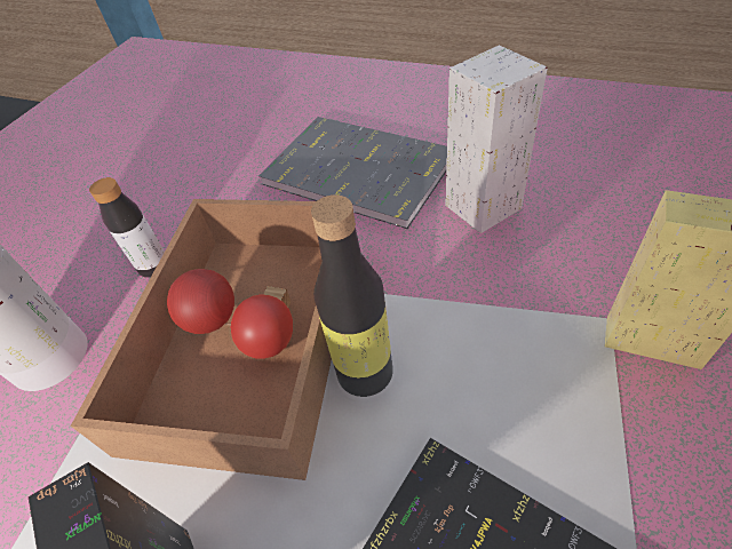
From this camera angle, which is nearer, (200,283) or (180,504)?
(180,504)

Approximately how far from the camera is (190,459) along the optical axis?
46.3cm

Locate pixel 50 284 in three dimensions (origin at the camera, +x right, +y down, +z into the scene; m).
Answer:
(-0.419, 0.013, 0.663)

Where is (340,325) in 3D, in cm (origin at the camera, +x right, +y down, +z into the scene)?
(-2.1, 4.2, 41.5)

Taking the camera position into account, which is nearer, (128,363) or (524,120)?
(128,363)

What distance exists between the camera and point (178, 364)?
555mm

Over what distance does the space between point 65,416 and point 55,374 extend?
0.169 ft

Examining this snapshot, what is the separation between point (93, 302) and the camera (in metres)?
0.63

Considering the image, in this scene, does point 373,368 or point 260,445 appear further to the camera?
point 373,368

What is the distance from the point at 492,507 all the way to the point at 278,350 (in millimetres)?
251

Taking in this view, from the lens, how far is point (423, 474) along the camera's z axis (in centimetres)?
44.2

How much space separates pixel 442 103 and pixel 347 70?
222 millimetres

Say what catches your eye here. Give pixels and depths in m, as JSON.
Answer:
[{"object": "box", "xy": [491, 134], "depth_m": 0.531}, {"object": "book", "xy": [360, 169], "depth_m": 0.729}, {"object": "bottle", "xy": [127, 225], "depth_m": 0.587}]

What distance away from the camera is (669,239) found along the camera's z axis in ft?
1.29

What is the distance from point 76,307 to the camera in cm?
63.2

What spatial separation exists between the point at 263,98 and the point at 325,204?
64.5cm

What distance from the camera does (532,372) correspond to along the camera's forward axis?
50.9 centimetres

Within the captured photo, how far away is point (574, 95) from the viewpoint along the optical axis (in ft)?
2.71
